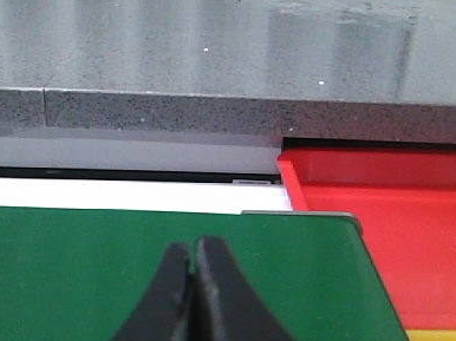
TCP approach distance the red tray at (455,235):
33 cm
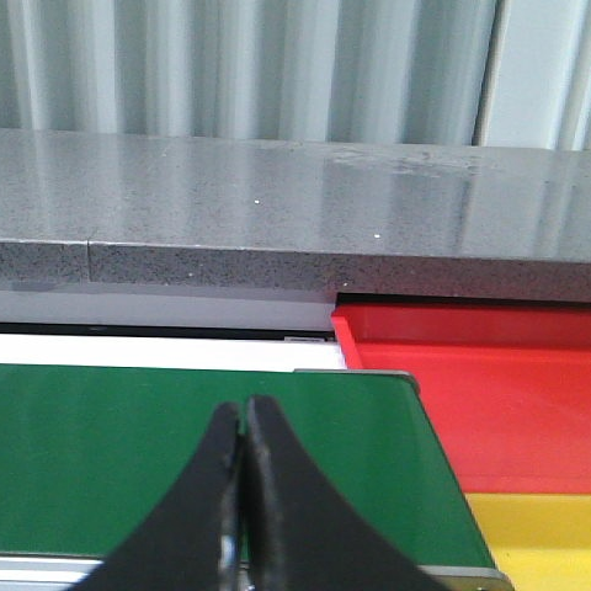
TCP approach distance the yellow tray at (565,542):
17 cm
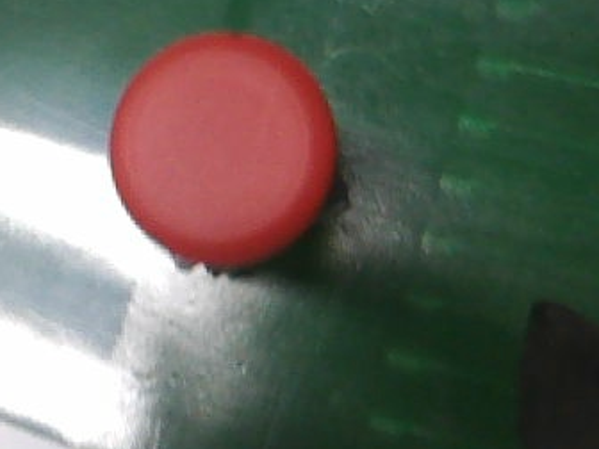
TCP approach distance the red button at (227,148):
4 cm
